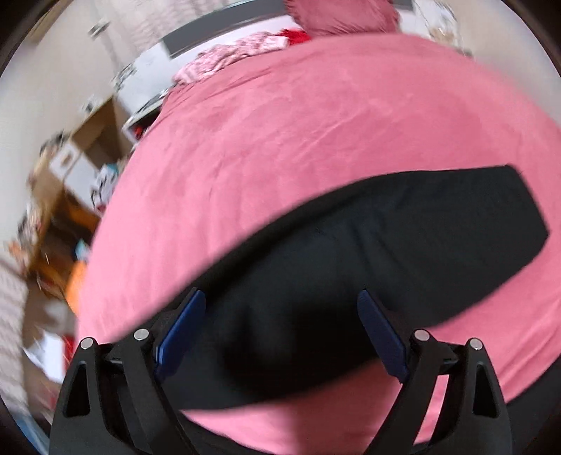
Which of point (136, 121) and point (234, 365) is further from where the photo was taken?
point (136, 121)

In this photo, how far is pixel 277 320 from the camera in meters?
0.165

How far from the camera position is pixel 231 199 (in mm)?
277

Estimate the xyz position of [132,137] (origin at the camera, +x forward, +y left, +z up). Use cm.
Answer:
(122.5, 113.4, 74.0)

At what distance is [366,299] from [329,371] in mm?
90

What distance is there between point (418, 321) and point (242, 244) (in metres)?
0.172

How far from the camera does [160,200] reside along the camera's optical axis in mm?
333

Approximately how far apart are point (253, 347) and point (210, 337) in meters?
0.041

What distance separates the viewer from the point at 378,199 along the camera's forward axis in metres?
0.194

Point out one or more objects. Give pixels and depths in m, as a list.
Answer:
- pants (386, 245): 0.160 m

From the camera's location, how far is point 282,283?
0.176 meters

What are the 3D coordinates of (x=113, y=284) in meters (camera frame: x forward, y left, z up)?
(0.277, 0.285, -0.086)

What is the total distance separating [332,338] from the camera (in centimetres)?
14.9

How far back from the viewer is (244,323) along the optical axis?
0.558 feet

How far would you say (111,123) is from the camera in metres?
1.314

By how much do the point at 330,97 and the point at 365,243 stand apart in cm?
33.9

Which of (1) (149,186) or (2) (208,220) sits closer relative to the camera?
(2) (208,220)

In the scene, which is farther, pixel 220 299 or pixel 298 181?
pixel 298 181
